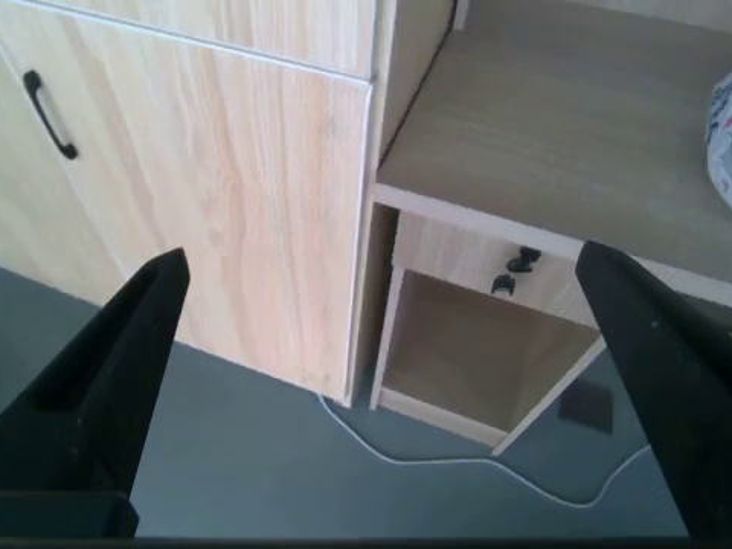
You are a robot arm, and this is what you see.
Query: nearer the camera? the point at (229,105) or the point at (231,188)
Result: point at (229,105)
Query: nearer the camera? the point at (709,154) or the point at (136,183)
Result: point at (709,154)
Query: nearer the camera? the point at (407,253) or the point at (25,253)
Result: point at (407,253)
Query: Give the 3D distance separating the point at (25,253) and the point at (136,183). (Unit: millimeters)
Result: 514
Query: What is the distance between the camera and the point at (613,150)? (Unit: millimeters)
Result: 583
Query: how far away is the point at (407,253) from the point at (613,150)
(Unit: millimeters)
Result: 254
Query: For the log: distance between the point at (229,105) and the point at (231,188)? (Unit: millimeters)
Result: 123
